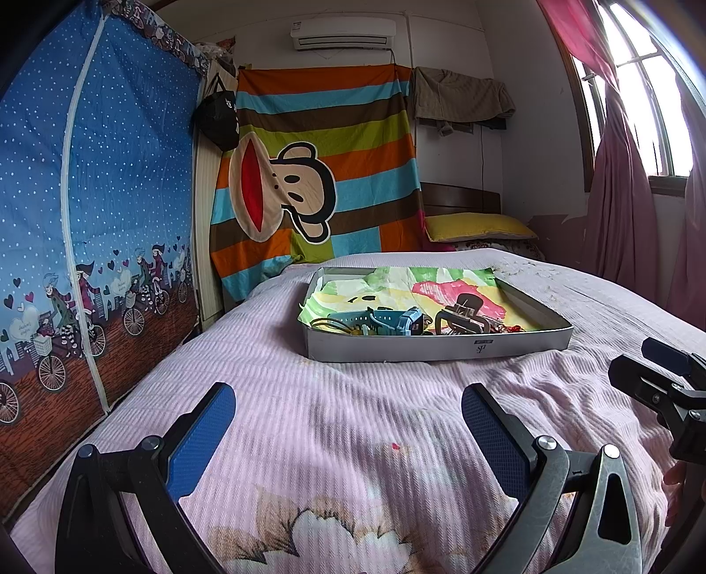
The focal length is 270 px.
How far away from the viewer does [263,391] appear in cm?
18.5

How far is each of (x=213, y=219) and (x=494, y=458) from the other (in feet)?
5.243

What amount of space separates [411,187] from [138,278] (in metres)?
1.484

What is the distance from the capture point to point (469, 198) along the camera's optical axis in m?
1.703

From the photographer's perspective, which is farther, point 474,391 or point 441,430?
point 441,430

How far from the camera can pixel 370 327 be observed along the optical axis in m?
0.292

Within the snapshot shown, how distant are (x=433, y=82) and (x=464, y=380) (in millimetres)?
2103

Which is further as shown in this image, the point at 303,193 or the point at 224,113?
the point at 303,193

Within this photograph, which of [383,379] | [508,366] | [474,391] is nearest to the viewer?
[474,391]

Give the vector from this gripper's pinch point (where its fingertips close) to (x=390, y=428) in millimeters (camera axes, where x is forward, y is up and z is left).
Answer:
(35, -45, -28)

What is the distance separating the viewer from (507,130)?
4.853 ft

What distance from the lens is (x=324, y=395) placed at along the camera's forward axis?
0.198m

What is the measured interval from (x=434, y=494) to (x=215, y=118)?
142.1cm

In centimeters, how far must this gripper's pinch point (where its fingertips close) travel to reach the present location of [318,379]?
9.3

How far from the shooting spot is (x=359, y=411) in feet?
0.601

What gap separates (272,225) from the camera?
136.5 centimetres

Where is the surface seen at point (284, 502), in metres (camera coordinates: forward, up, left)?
(0.111, -0.100, 0.033)

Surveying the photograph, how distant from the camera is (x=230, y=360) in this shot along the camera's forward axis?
218 millimetres

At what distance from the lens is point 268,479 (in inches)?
4.80

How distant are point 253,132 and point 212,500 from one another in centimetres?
179.2

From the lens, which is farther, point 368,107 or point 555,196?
point 368,107

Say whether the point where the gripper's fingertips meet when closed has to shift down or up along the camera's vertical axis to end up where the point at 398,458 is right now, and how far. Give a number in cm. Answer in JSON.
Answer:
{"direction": "down", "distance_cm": 5.3}

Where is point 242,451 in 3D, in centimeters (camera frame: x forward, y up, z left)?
(13.3, -8.3, 6.2)

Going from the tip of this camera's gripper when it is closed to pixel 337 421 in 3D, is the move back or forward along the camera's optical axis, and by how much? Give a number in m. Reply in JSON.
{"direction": "forward", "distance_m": 0.040}

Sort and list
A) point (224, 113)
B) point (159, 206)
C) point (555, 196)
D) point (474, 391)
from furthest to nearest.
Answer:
point (555, 196)
point (224, 113)
point (159, 206)
point (474, 391)

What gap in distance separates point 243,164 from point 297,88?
711 millimetres

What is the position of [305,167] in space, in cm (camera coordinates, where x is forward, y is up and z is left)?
(153.8, 88.4, 27.6)
